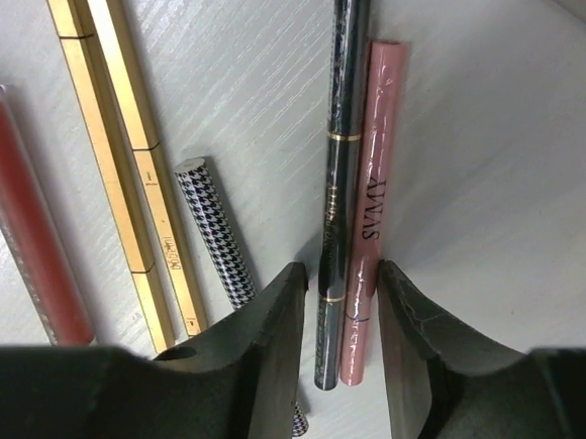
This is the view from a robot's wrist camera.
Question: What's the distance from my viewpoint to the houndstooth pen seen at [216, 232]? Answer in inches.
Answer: 5.5 in

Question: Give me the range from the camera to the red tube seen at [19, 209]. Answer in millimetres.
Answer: 137 mm

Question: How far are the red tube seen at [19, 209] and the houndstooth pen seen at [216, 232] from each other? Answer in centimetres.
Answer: 5.7 cm

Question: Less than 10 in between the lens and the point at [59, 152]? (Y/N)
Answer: Y

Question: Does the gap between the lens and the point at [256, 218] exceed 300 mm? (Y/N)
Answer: N

